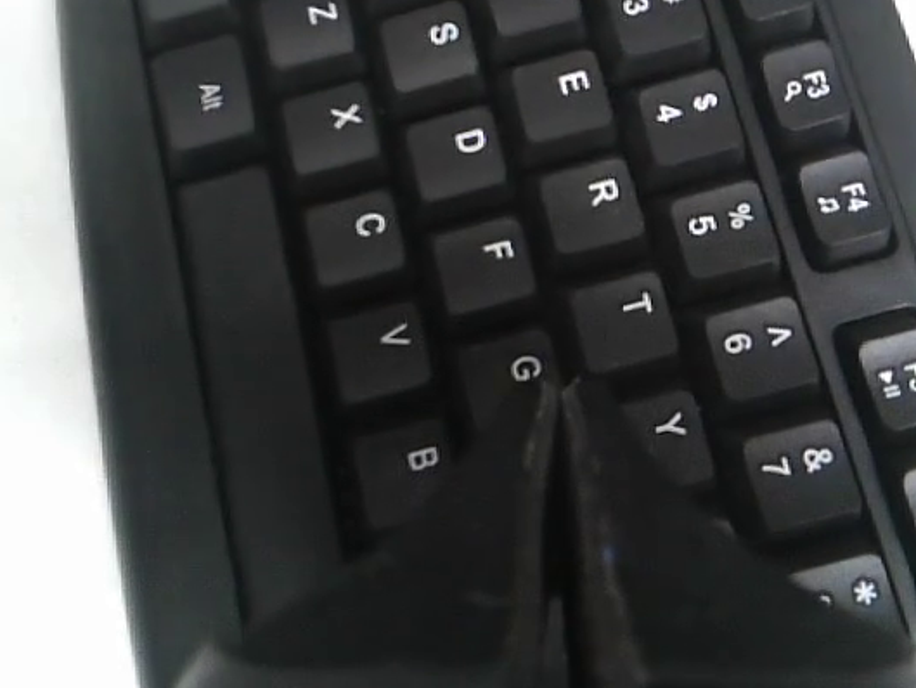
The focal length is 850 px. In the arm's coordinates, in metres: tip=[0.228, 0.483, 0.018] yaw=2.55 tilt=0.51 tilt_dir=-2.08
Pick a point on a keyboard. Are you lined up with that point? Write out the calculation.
Keyboard: at (435, 141)
Spot straight below the gripper: (559, 482)
Gap right in the picture ≈ -0.021 m
Gap up in the picture ≈ 0.053 m
Picture right, in the arm's axes = (cos(yaw), sin(yaw)) = (cos(2.55), sin(2.55)) = (-0.830, 0.558)
Picture up, in the arm's axes = (-sin(yaw), cos(yaw)) = (-0.558, -0.830)
Move = gap right · picture right + gap up · picture up = -0.021 · (-0.830, 0.558) + 0.053 · (-0.558, -0.830) = (-0.012, -0.056) m
New position = tip + move = (0.228, 0.483) + (-0.012, -0.056) = (0.216, 0.427) m
Length of the move = √((-0.012)² + (-0.056)²) = 0.057 m
Lined up (within 0.02 m)? 0.057 ≥ 0.02, so no
